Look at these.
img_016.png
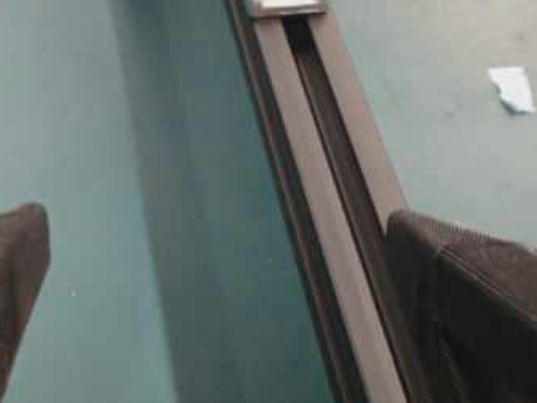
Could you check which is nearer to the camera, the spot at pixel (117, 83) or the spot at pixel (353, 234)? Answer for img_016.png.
the spot at pixel (353, 234)
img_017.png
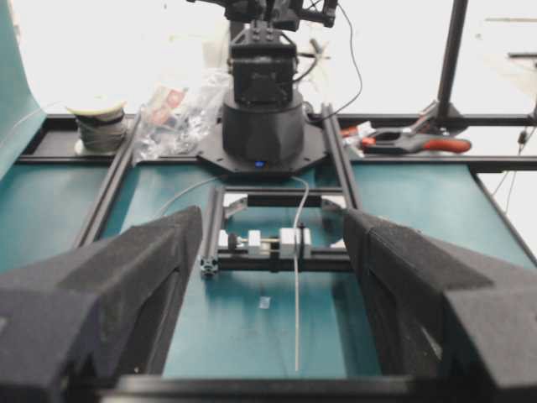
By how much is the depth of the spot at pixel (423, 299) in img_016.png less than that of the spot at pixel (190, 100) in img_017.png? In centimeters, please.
74.7 centimetres
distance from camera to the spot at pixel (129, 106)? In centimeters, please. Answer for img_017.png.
approximately 96.7 centimetres
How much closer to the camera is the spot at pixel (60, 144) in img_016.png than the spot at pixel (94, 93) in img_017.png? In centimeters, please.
61.5 centimetres
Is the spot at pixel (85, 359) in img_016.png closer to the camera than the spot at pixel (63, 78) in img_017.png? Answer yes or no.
yes
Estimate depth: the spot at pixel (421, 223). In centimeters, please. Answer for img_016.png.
approximately 15.5 centimetres
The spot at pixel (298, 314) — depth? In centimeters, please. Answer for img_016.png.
approximately 22.5 centimetres
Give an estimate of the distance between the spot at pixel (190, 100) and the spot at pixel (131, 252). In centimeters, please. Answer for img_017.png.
approximately 80.8 centimetres
